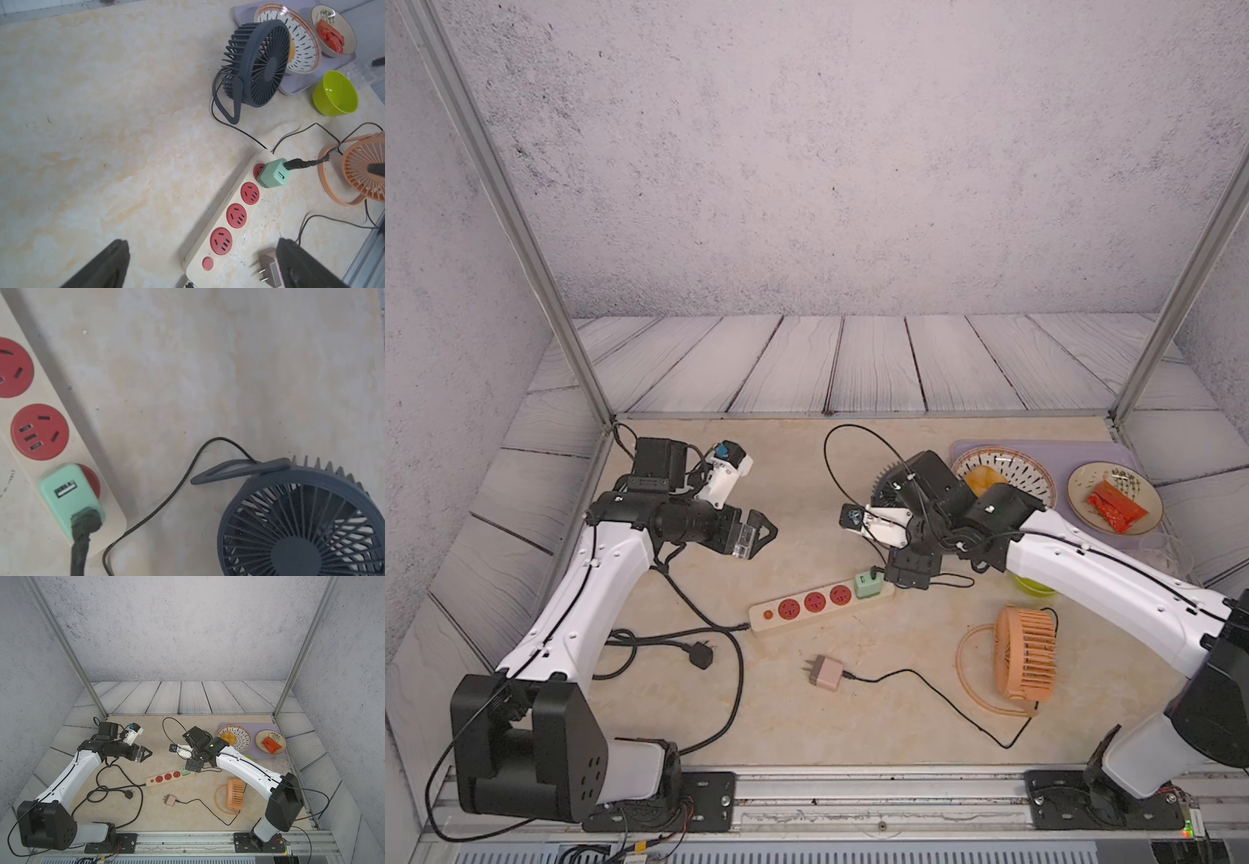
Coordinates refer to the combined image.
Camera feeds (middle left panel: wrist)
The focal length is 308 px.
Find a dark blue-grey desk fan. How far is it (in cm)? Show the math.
Position in the image: (306, 542)
Edge pixels: (221, 563), (381, 515)
Apparent size = √((381 - 221)² + (563 - 515)²) = 167 px
Real size ≈ 12.4 cm
Distance = focal length · real size / apparent size = 308 · 12.4 / 167 = 22.9 cm
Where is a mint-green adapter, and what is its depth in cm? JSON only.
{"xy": [70, 496], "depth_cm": 18.0}
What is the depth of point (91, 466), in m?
0.23
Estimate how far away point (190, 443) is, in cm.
29.4
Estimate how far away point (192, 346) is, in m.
0.29
